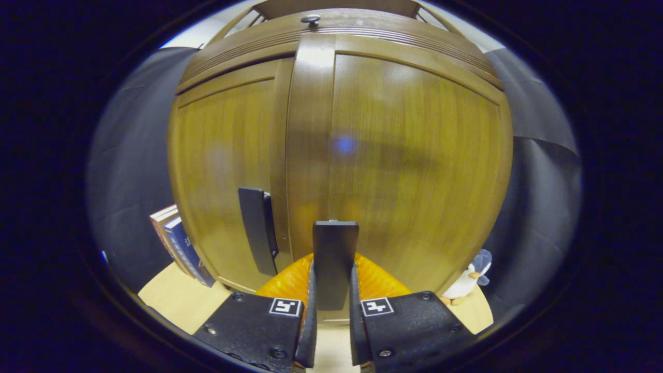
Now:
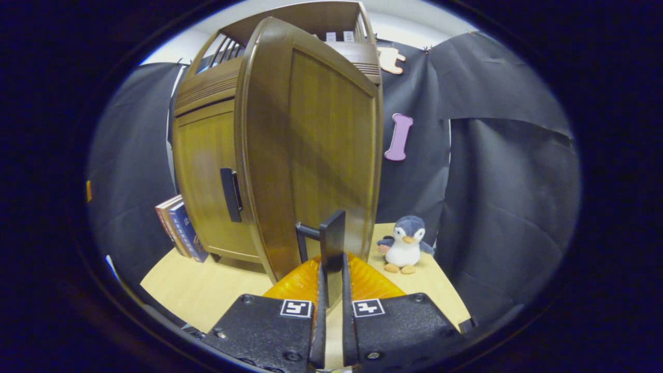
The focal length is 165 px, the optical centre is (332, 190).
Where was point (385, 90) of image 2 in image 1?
hidden
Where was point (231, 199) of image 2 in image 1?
[260, 239]
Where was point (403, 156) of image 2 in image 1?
hidden
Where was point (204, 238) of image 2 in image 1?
[211, 264]
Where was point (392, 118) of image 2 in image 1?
hidden
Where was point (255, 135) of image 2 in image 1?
moved
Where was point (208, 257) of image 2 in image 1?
[216, 283]
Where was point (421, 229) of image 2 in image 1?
[489, 263]
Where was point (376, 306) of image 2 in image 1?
on the gripper
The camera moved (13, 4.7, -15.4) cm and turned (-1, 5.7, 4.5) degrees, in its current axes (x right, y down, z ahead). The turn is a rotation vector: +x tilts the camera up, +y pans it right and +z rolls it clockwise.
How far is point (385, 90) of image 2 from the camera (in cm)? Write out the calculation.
In image 1: hidden, so can't triangulate
Estimated depth: about 74.0 cm
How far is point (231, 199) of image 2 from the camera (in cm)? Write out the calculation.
In image 1: (260, 239)
Lens distortion: too large to triangulate
Estimated depth: about 32.2 cm
